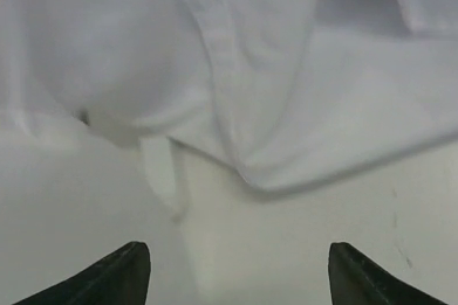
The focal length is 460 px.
left or right from the gripper to the hem located at (x=269, y=184) = right
TCP approach distance the hem located at (x=269, y=184) (cm) = 17.5
